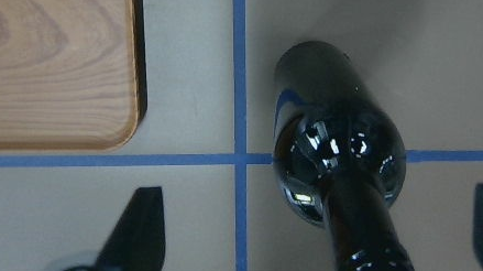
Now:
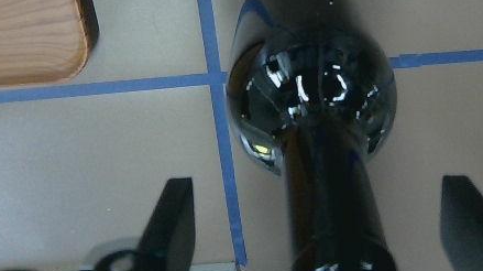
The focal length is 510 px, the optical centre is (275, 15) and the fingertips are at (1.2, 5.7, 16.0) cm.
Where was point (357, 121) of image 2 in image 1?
[378, 174]
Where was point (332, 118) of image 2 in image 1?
[360, 167]
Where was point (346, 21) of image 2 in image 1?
[368, 103]
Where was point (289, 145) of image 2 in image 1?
[328, 188]
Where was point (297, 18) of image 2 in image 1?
[328, 98]
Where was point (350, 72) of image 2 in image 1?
[372, 140]
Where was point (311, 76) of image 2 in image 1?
[342, 140]
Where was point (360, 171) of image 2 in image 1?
[383, 210]
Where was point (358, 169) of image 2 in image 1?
[382, 208]
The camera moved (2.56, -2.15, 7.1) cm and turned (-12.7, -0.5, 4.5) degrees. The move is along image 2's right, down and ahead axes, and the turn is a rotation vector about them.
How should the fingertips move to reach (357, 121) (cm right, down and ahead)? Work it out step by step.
Match in image 1: (378, 174)
Lens distortion: small
With the camera's turn undone = (378, 174) rotated by (12.7, 0.5, -4.5) degrees = (386, 48)
Shift in y = 48 - 121 = -73 px
Pixels from centre = 48 - 15 = 33 px
Depth = (focal length * move down - pixels from centre * move ahead) / shift = (510 * (-2.15) - 33 * 7.1) / (-73) = (-1096.5 - 234.3) / (-73) = -1330.8 / (-73) = 18.2 cm
Right of the camera = (x - centre x) * depth / focal length = (357 - 275) * 18.2 / 510 = 2.9 cm
Down from the camera = (y - centre y) * depth / focal length = (121 - 15) * 18.2 / 510 = 3.8 cm
From the fingertips = (right, down, depth) - fingertips = (2.9, 3.8, 18.2) - (1.2, 5.7, 16.0) = (1.7, -1.9, 2.2) cm
Between the fingers? no
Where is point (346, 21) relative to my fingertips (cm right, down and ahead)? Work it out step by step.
Match in image 1: (368, 103)
Lens distortion: small
With the camera's turn undone = (368, 103) rotated by (12.7, 0.5, -4.5) degrees = (374, -18)
Shift in y = -18 - 21 = -39 px
Pixels from centre = -18 - 15 = -33 px
Depth = (focal length * move down - pixels from centre * move ahead) / shift = (510 * (-2.15) - (-33) * 7.1) / (-39) = (-1096.5 - (-234.3)) / (-39) = -862.2 / (-39) = 22.1 cm
Right of the camera = (x - centre x) * depth / focal length = (346 - 275) * 22.1 / 510 = 3.1 cm
Down from the camera = (y - centre y) * depth / focal length = (21 - 15) * 22.1 / 510 = 0.3 cm
From the fingertips = (right, down, depth) - fingertips = (3.1, 0.3, 22.1) - (1.2, 5.7, 16.0) = (1.9, -5.4, 6.1) cm
Between the fingers? no
